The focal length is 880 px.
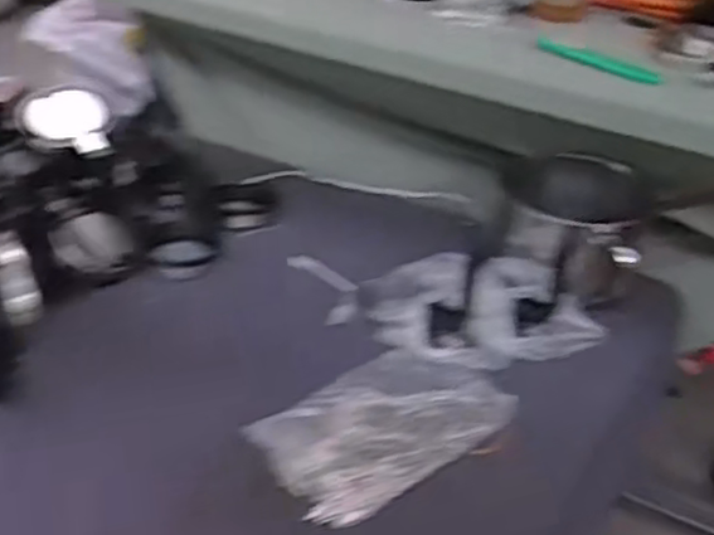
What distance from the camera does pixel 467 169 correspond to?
0.899 metres

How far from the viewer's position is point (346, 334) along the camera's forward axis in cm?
69.7

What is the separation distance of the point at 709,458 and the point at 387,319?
70.6 cm

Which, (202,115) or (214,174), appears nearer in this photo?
(214,174)

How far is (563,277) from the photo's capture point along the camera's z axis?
2.247 feet

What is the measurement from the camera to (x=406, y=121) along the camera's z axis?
920 mm

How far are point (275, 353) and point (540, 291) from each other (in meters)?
0.215

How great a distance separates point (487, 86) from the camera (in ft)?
2.203

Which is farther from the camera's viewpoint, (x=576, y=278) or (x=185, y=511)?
(x=576, y=278)

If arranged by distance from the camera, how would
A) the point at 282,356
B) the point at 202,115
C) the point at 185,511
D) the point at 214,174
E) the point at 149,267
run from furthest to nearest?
the point at 202,115 > the point at 214,174 > the point at 149,267 > the point at 282,356 > the point at 185,511

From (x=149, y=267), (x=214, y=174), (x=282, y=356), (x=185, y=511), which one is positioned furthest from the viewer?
(x=214, y=174)

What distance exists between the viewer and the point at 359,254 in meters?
0.808

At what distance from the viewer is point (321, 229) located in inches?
32.86

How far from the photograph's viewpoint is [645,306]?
722 millimetres

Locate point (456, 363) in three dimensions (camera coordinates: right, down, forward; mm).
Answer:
(75, 72, 664)

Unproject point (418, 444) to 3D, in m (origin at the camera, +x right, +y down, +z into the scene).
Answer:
(0.042, 0.120, 0.593)

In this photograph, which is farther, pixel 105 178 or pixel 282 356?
pixel 105 178

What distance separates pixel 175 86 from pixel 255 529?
0.660 m

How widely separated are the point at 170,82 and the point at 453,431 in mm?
637

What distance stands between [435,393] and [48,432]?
0.270m

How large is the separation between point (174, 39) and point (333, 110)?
211mm

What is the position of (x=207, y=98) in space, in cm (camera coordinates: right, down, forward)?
(-17.3, -19.5, 103.6)

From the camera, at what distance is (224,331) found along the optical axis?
2.292 feet
